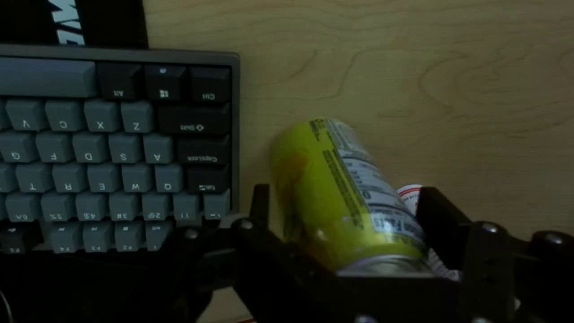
> Determine the distance from the yellow-green can at (341, 188) to pixel (380, 82). No need to be exact.
~10 cm
> How far does the keyboard at (135, 148) sit from pixel (262, 151)? No need to be exact.
~8 cm
> How much distance separates the camera from the yellow-green can at (341, 188)? No need to be exact.
~16 cm
> Compute the depth of pixel (262, 151) in camera coordinates. No need to be exact.
~24 cm
> Give the depth of pixel (51, 105) relative to the camera. No need to be exact.
~18 cm
> More than 46 cm between the camera and the keyboard at (135, 148)? Answer yes or no.
no
